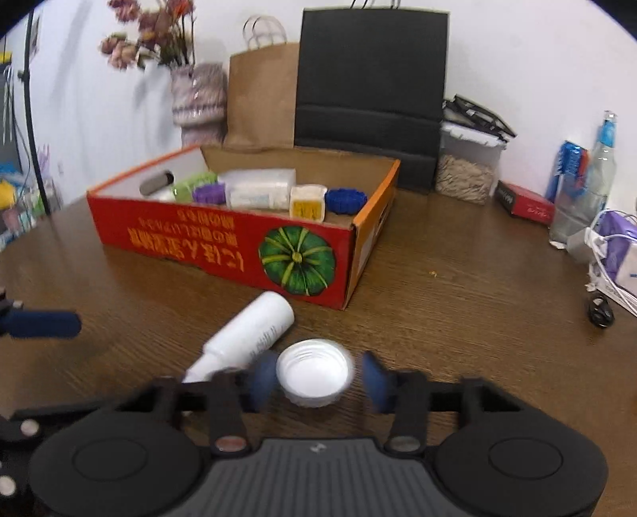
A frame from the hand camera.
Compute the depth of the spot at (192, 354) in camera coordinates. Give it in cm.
18.3 cm
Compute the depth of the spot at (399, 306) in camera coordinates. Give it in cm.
22.9 cm
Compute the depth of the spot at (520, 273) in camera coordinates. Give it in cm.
27.4 cm
